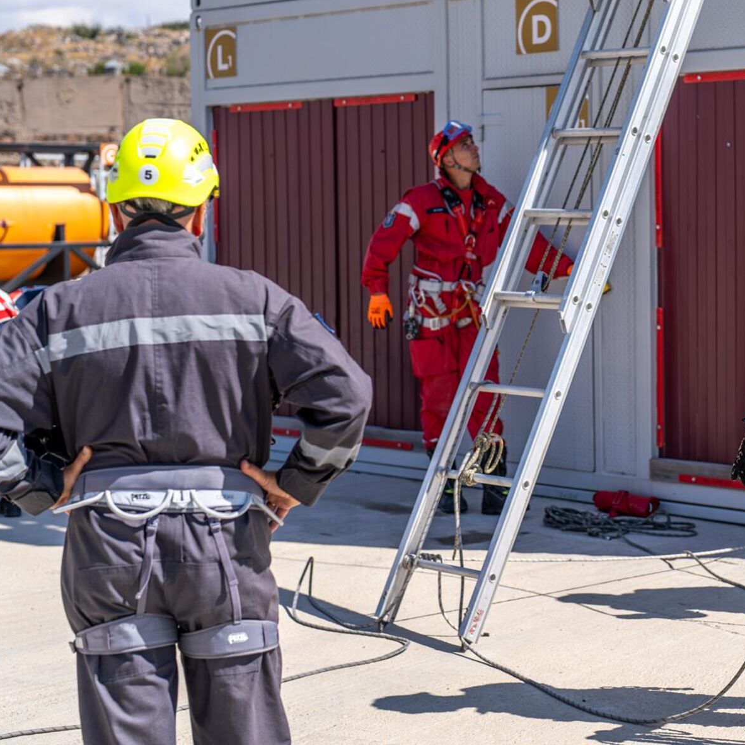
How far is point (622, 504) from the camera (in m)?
8.68
